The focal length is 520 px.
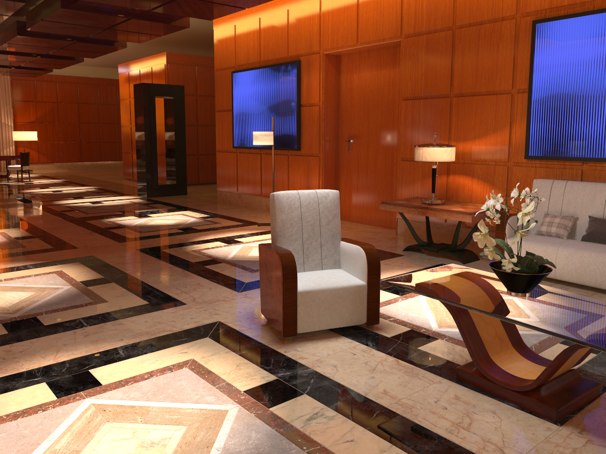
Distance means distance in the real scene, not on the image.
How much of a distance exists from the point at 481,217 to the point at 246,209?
5.27 meters

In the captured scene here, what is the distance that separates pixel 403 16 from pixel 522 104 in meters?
2.09

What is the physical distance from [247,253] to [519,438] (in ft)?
13.5

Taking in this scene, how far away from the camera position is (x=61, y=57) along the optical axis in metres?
13.4

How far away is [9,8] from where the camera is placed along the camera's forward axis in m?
7.96

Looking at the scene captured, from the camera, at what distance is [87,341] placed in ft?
11.6

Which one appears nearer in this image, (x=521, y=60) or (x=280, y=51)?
(x=521, y=60)

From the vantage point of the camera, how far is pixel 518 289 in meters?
2.90

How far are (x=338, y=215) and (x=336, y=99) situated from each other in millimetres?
4675

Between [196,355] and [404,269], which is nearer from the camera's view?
[196,355]

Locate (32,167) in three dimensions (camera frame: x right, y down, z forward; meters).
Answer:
(-10.63, -1.51, 20.62)

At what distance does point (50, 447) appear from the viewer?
234cm

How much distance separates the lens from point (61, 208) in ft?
32.3

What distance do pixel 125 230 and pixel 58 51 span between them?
659cm

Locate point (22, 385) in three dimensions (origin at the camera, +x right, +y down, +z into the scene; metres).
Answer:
(-1.55, 1.00, 2.91)

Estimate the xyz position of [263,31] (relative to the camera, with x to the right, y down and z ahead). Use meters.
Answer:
(-0.69, -3.06, 9.17)

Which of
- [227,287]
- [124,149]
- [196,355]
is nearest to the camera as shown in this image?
[196,355]

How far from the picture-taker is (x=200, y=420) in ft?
8.41

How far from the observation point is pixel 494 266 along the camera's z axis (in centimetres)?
306

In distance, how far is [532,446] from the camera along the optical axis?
2353mm

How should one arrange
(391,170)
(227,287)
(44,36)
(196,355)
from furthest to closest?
(44,36) → (391,170) → (227,287) → (196,355)

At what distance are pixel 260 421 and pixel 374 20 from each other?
6024mm

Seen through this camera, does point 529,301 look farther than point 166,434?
Yes
